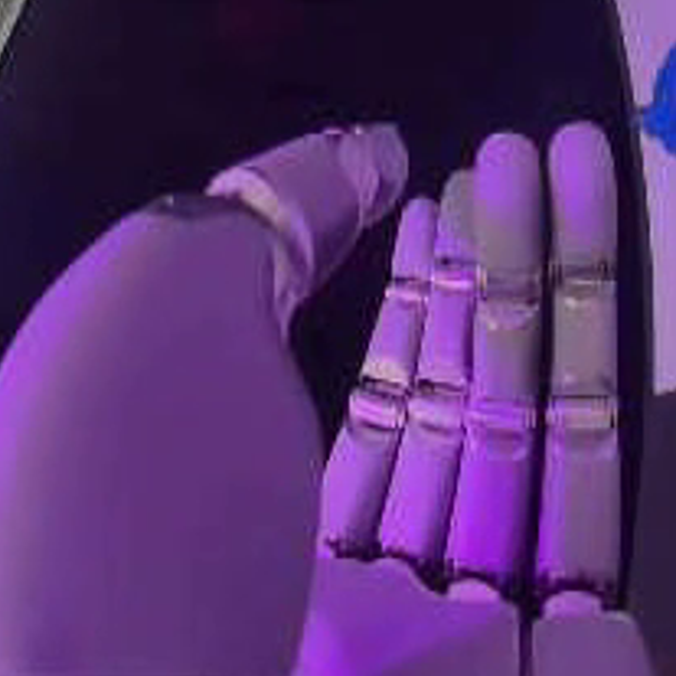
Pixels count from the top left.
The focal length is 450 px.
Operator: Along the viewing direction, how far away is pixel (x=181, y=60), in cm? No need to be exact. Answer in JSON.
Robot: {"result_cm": 89}
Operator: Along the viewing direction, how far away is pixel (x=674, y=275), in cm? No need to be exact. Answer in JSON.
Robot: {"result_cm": 25}
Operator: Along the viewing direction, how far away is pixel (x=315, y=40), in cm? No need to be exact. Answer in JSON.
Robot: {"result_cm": 78}
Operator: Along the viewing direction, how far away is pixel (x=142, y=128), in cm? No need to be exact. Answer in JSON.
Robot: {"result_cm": 89}
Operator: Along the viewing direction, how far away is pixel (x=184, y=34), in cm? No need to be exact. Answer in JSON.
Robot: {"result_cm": 90}
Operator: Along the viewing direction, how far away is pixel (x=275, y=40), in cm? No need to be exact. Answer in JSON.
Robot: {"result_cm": 81}
